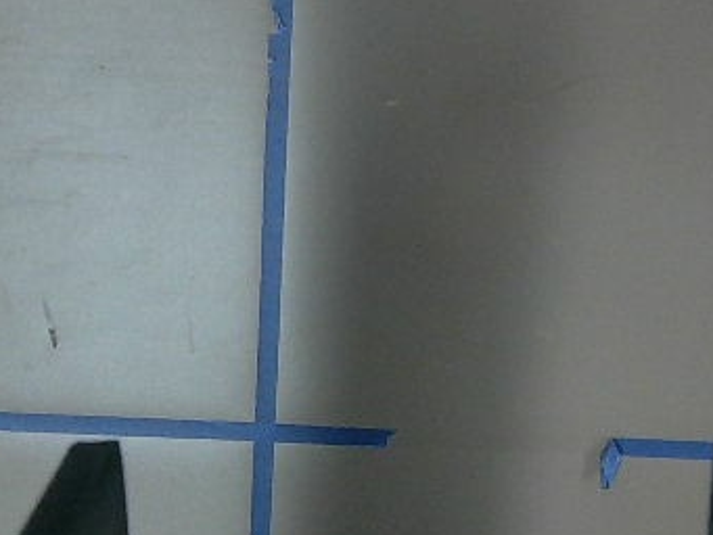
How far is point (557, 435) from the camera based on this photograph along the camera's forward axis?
1.553 ft

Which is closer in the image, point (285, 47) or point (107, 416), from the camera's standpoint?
point (285, 47)

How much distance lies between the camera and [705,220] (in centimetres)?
44.2

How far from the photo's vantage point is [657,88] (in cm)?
42.4

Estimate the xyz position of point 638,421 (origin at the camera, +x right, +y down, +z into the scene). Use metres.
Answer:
(0.134, 0.073, 0.472)

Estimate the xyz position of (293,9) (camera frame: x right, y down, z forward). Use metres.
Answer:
(-0.027, -0.110, 0.412)

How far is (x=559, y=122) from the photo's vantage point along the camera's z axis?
1.405 ft

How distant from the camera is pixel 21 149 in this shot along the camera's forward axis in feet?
1.399

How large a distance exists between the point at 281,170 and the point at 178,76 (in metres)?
0.060

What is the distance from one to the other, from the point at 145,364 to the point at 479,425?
161mm

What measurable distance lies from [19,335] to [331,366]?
14.5 centimetres

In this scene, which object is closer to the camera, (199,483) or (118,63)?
(118,63)

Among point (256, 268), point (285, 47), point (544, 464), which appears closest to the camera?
point (285, 47)

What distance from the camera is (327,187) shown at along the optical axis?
0.435 m

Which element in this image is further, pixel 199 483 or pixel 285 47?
pixel 199 483

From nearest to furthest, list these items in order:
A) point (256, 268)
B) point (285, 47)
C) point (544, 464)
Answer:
point (285, 47)
point (256, 268)
point (544, 464)

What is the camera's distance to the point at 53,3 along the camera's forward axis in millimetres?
408

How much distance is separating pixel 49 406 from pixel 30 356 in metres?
0.027

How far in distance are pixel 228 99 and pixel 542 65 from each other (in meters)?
0.137

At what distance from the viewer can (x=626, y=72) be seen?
422 millimetres

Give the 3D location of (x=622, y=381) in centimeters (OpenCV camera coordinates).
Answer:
(12.5, 5.4, 46.5)

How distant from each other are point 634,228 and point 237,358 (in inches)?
7.55

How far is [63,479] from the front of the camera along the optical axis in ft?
0.427
